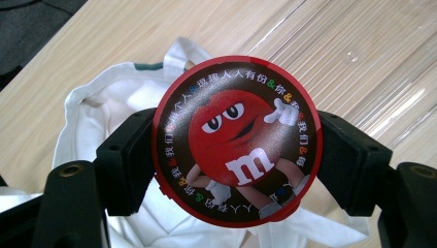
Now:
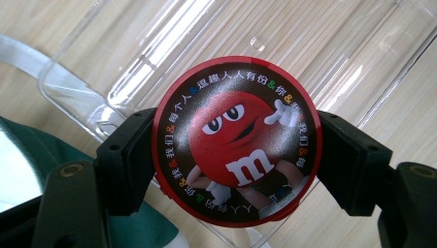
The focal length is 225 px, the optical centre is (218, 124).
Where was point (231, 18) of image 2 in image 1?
[334, 37]
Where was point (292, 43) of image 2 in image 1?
[379, 57]
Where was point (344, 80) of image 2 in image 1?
[421, 85]
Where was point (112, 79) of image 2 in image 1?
hidden
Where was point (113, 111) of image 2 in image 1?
hidden
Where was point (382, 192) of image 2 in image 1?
on the gripper
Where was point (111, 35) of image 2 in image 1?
[250, 45]
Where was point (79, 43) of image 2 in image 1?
[229, 49]
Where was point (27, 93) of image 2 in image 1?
hidden
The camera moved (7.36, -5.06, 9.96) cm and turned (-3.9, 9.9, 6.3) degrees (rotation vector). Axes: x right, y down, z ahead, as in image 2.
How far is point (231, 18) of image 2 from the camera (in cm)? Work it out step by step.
Match in image 1: (334, 37)
Lens distortion: small
Without the rotation = (334, 37) rotated by (3.9, -9.9, -6.3) degrees = (281, 16)
Disparity in x = 281 − 231 = 50 px
Pixels from centre = 281 − 218 = 63 px
Depth = (focal length × move right − pixels from centre × move ahead) ÷ disparity = (225 × 7.36 − 63 × 9.96) ÷ 50 = (1656 − 627.48) ÷ 50 = 1028.52 ÷ 50 = 20.6 cm
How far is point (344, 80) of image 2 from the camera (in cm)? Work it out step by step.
Match in image 1: (421, 85)
Lens distortion: small
Without the rotation = (421, 85) rotated by (3.9, -9.9, -6.3) degrees = (357, 57)
Disparity in y = 57 − 80 = -23 px
Pixels from centre = 57 − 124 = -67 px
Depth = (focal length × move down − pixels from centre × move ahead) ÷ disparity = (225 × (-5.06) − (-67) × 9.96) ÷ (-23) = (-1138.5 − (-667.32)) ÷ (-23) = -471.18 ÷ (-23) = 20.5 cm
